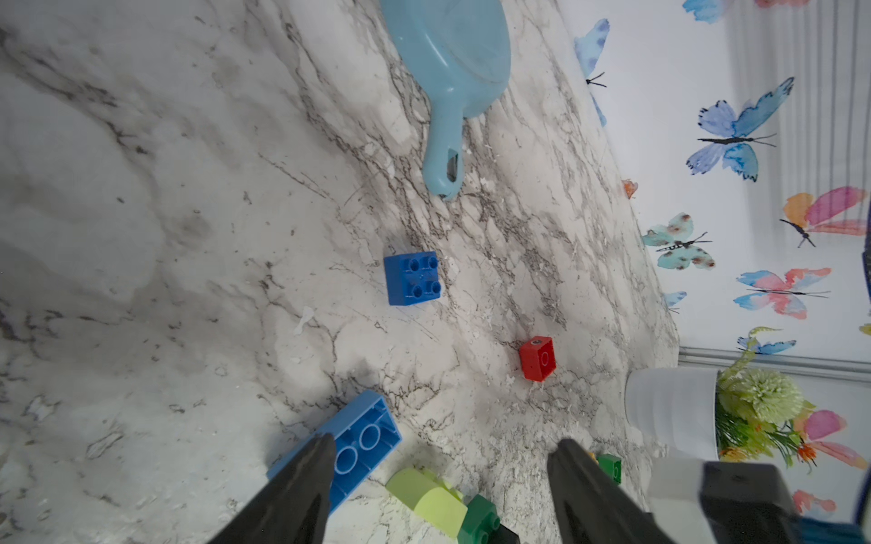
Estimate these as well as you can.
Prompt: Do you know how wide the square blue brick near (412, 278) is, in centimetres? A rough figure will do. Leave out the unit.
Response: 4

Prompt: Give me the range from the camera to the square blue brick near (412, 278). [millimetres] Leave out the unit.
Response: 202

